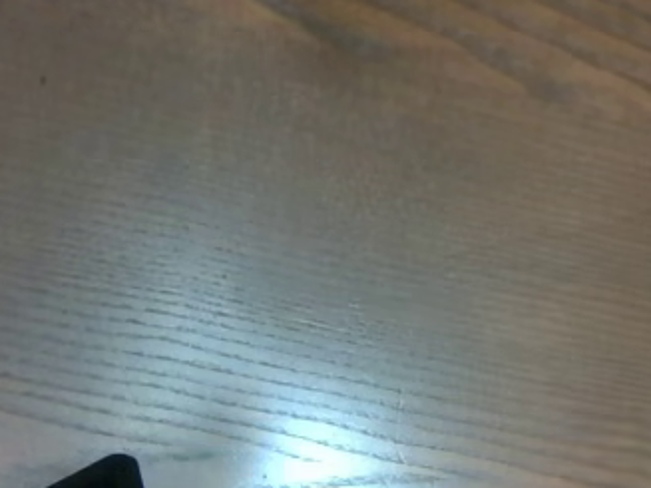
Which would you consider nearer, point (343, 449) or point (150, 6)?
point (150, 6)

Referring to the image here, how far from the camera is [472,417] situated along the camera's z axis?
29.7 cm

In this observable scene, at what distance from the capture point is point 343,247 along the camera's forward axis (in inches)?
11.02

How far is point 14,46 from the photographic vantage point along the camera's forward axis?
26.4 centimetres

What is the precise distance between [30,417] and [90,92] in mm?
136

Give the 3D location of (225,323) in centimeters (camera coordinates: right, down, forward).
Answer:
(-4.0, 3.4, 28.5)

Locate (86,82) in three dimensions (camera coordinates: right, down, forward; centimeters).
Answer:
(-8.8, -6.1, 26.6)

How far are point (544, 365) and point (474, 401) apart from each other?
3.7 cm

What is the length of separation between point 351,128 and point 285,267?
6.5 cm

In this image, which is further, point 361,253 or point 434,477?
point 434,477

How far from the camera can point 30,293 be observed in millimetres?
281

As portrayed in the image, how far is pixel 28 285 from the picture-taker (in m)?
0.281

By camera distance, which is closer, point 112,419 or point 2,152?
point 2,152

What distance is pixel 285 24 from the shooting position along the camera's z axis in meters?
0.263

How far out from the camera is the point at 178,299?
0.283 meters

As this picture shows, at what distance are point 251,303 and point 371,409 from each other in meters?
0.072

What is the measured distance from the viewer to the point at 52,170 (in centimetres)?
27.2

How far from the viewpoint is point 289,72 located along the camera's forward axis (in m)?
0.266

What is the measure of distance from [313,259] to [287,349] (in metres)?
0.041

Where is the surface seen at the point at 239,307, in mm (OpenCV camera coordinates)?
(-35, 27, 284)

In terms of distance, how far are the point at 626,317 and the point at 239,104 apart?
198 mm
